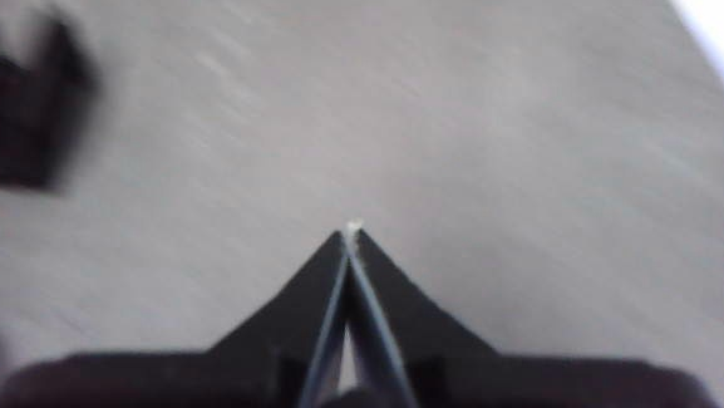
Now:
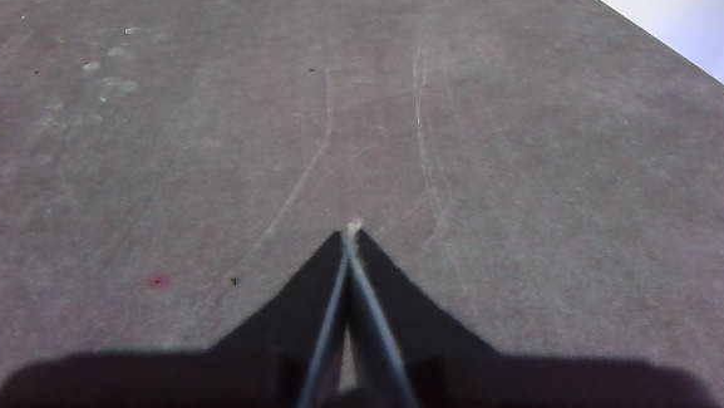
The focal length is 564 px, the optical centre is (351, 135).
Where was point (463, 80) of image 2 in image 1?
[534, 112]
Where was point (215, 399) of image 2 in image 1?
on the gripper
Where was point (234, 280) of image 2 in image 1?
hidden
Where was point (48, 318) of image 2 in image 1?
hidden
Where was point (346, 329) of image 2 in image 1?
on the gripper
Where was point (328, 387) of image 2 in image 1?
on the gripper
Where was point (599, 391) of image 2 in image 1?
on the gripper
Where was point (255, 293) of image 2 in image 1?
hidden
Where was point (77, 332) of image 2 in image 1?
hidden
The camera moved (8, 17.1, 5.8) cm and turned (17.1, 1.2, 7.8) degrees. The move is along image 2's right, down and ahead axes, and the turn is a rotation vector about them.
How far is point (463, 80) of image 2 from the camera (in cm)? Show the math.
In image 1: (534, 112)
Lens distortion: small
Without the rotation = (534, 112) rotated by (-17.1, -1.2, -7.8) degrees = (532, 258)
Shift in y = 258 - 80 = 178 px
Pixels from centre = 258 - 135 = 123 px
Depth = (focal length * move down - pixels from centre * move ahead) / shift = (564 * 17.1 - 123 * 5.8) / 178 = (9644.4 - 713.4) / 178 = 8931 / 178 = 50.2 cm
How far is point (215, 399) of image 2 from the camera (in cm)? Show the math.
In image 1: it moves with the camera, so can't triangulate
Depth ≈ 5.2 cm
